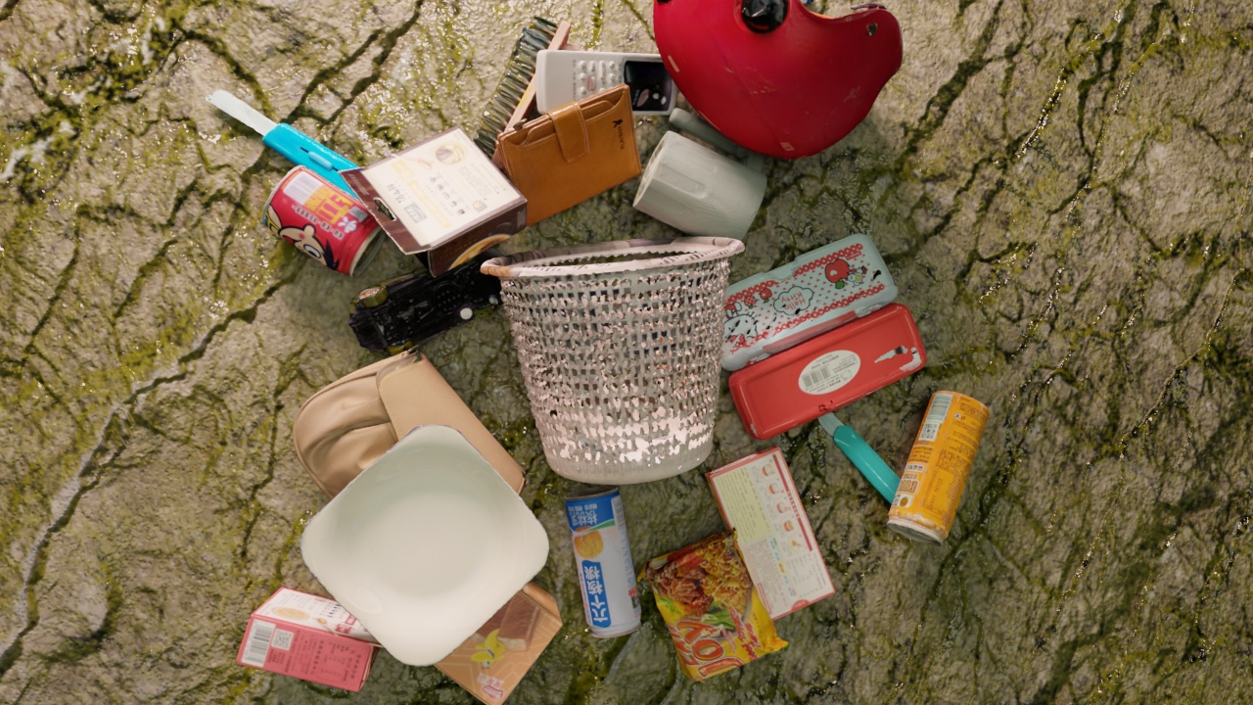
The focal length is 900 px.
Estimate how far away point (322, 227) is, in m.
0.79
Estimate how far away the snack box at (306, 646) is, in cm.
78.6
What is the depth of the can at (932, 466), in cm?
88.5
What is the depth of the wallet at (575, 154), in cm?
83.1
